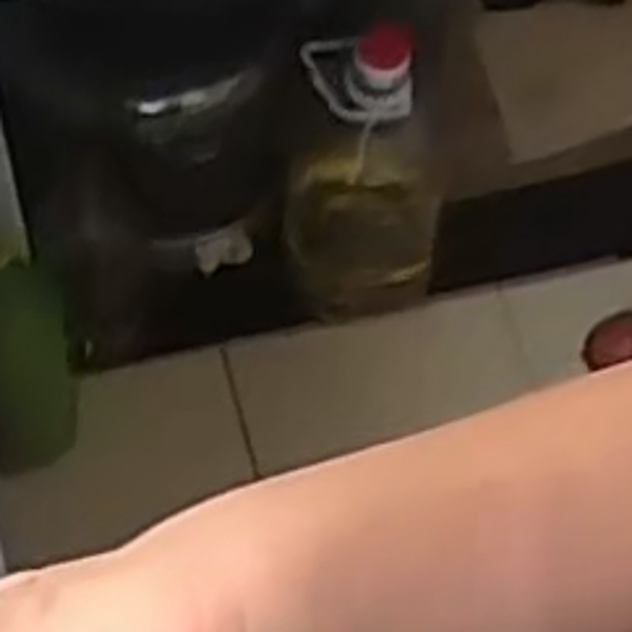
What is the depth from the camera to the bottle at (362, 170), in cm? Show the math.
Opposite edges: (369, 25), (369, 317)
True size across the view ≈ 27.7 cm
Size in the image = 317 − 25 = 292 px
Focal length ≈ 1580 px
Distance from the camera = focal length × true size ÷ size in the image = 1580 × 27.7 ÷ 292 = 149.9 cm
